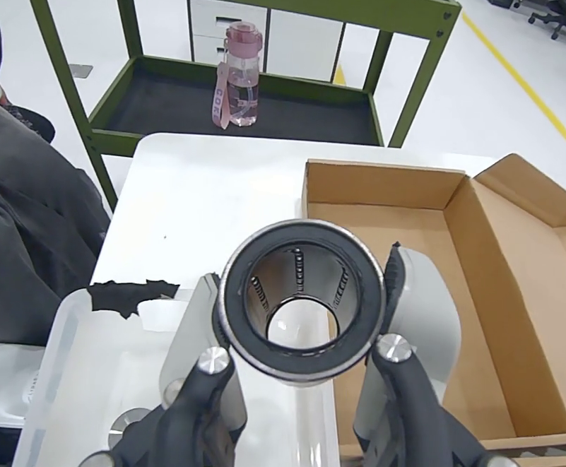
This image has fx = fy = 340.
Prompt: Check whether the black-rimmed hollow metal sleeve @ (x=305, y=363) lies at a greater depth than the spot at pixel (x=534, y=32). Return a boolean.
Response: False

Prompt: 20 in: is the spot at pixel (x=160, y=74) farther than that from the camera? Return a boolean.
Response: True

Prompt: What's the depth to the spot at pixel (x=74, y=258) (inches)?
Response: About 25.1 in.

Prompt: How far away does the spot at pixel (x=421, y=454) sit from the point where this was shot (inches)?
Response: It's roughly 2.3 in from the lens.

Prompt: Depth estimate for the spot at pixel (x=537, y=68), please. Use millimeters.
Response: The camera is 2523 mm from the spot at pixel (x=537, y=68).

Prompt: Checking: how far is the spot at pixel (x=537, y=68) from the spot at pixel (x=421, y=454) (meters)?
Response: Somewhere around 3.421 m.

